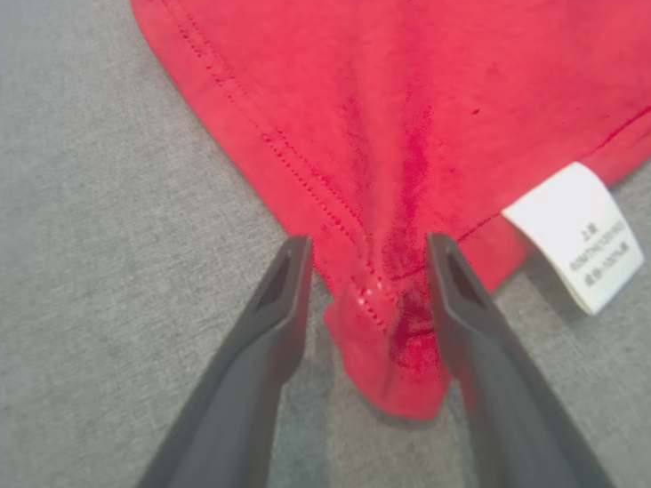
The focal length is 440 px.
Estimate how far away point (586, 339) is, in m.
0.108
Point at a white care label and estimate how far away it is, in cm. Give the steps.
Position in the image: (568, 217)
Opposite edges: (541, 184), (624, 283)
Size in pixels = √((624 − 541)² + (283 − 184)²) = 129 px
Real size ≈ 3.0 cm
Depth = focal length × real size ÷ size in pixels = 440 × 3.0 ÷ 129 = 10.2 cm
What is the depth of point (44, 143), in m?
0.155
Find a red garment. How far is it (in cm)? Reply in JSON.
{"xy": [434, 35], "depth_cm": 14.5}
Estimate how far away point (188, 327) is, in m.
0.114
